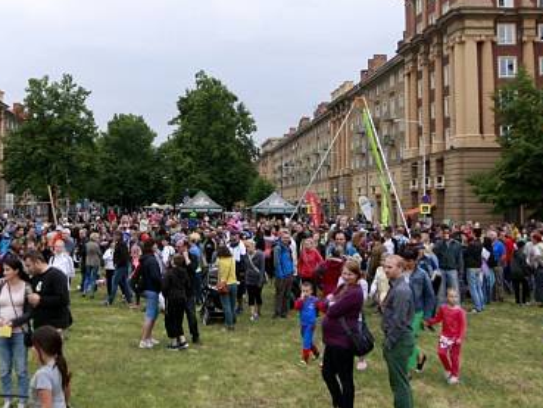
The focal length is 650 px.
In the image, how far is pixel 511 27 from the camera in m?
53.0

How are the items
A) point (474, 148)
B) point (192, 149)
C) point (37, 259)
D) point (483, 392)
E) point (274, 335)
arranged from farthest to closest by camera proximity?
point (192, 149), point (474, 148), point (274, 335), point (483, 392), point (37, 259)

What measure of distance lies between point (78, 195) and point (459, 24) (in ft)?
128

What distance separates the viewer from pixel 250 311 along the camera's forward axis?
16.9 meters

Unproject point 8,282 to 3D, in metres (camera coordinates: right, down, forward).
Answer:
(-3.05, 0.91, 7.22)

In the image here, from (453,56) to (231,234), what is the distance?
3885 centimetres

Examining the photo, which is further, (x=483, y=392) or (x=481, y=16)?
(x=481, y=16)

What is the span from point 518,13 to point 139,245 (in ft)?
145

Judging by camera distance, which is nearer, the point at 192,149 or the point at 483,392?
the point at 483,392

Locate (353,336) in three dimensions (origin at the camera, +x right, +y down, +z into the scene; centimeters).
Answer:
(92, 155, 797)

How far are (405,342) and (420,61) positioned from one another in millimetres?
55707

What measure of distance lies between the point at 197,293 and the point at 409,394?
27.9 ft

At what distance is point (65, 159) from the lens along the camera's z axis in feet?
200

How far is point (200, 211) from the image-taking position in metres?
48.2

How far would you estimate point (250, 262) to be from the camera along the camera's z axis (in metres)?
15.6

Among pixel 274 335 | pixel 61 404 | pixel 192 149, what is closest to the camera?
pixel 61 404

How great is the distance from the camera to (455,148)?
5226 cm

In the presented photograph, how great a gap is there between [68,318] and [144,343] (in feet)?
14.8

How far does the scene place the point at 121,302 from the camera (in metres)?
18.4

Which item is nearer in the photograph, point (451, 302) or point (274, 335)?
point (451, 302)

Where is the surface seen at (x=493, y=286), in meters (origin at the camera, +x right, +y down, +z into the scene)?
(6.65, 2.49, 21.48)

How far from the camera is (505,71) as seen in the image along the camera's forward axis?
5294 cm

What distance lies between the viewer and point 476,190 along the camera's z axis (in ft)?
159
